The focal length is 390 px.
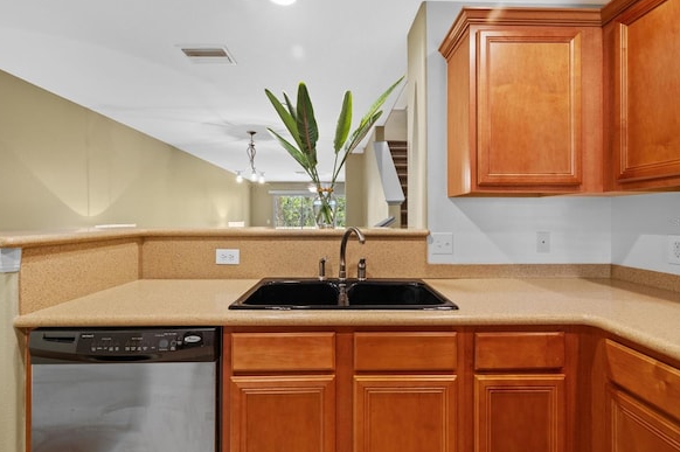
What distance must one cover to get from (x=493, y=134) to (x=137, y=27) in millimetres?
2152

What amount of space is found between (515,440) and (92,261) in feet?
5.82

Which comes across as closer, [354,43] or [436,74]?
[436,74]

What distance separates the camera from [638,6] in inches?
57.1

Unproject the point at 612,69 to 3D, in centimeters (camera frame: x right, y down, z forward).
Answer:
(110, -63, 159)

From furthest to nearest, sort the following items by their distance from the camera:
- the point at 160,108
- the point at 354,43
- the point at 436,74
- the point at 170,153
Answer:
the point at 170,153 > the point at 160,108 > the point at 354,43 > the point at 436,74

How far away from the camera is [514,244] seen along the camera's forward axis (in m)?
2.02

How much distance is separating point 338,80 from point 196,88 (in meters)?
1.24

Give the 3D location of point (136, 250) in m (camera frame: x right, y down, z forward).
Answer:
(-1.03, 0.12, 1.98)

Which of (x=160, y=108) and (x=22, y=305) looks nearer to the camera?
(x=22, y=305)

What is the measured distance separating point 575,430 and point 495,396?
286mm

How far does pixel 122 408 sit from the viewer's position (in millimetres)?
1316

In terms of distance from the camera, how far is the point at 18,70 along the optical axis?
301cm

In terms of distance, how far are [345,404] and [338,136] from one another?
4.49 feet

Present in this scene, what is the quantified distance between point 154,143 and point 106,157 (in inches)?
46.9

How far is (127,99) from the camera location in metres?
3.74

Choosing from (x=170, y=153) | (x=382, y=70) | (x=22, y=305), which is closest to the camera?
(x=22, y=305)

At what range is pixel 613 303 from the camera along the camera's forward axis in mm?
1461

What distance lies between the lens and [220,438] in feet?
4.37

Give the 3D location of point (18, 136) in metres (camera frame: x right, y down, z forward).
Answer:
(-2.61, -0.73, 3.19)

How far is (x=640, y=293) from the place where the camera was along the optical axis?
1.61 m

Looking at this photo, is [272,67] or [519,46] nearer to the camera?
[519,46]

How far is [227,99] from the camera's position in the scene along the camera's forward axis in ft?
12.2
